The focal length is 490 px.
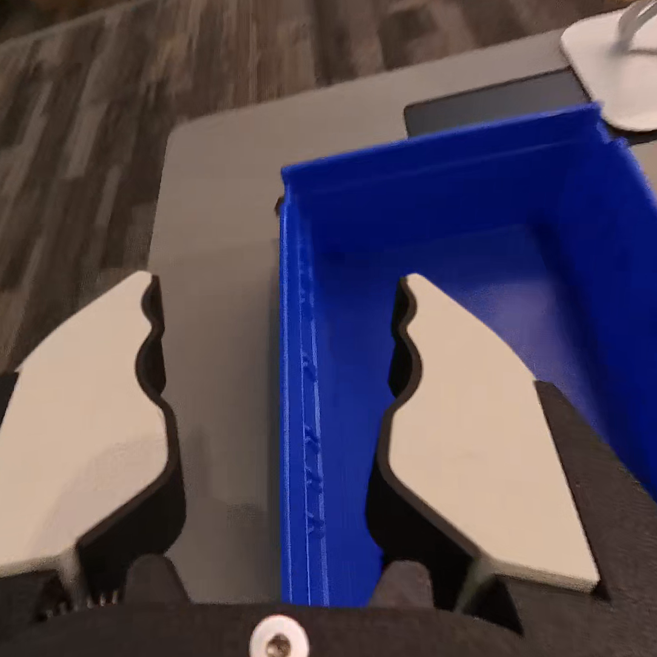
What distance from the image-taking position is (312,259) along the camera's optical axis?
0.397m

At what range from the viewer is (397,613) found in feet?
0.181

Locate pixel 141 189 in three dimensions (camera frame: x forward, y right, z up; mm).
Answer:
(1634, -664, 494)

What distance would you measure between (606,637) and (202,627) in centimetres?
4.5

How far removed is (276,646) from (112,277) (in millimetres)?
1564

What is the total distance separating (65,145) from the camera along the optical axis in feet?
6.148

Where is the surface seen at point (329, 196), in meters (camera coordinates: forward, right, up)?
(0.368, -0.002, 0.102)

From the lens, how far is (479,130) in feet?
1.087

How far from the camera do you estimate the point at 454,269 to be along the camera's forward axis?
40.1 cm

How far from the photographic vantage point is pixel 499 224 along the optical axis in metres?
0.408

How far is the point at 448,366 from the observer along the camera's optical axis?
0.097 m

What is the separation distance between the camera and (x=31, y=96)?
2147mm

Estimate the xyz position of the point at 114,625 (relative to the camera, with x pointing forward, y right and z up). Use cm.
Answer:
(5.0, -2.3, -3.1)

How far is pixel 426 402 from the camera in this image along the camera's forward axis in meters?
0.088
